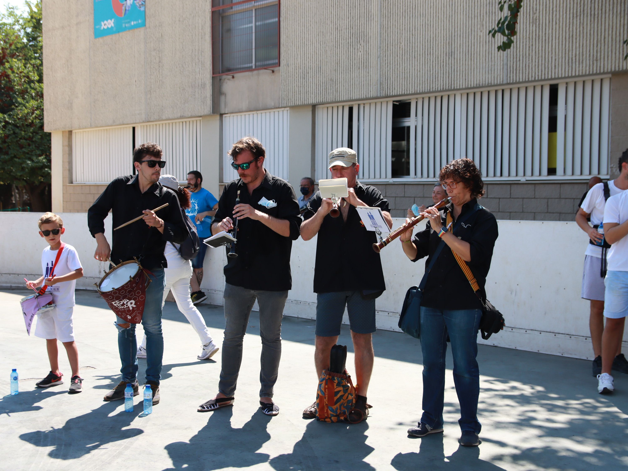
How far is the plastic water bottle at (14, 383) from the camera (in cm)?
542.6
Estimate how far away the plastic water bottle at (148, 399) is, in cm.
490.6
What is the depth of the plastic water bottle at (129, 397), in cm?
499.6
